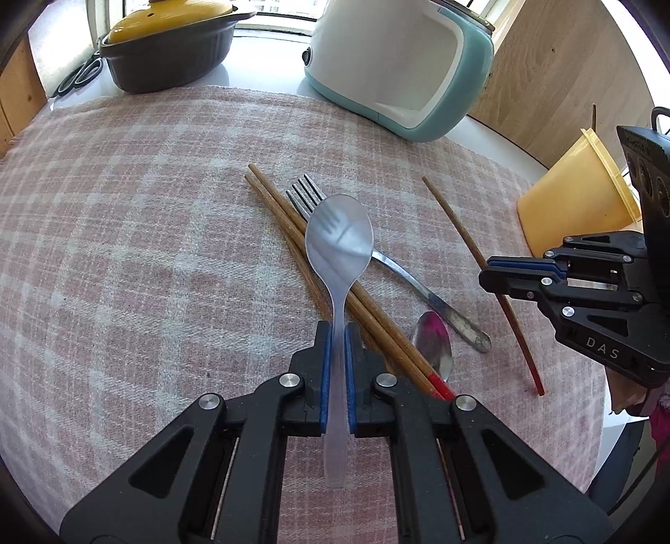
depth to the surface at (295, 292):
14.1 centimeters
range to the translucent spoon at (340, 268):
13.2 centimeters
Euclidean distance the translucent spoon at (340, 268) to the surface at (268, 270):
4.2 centimeters
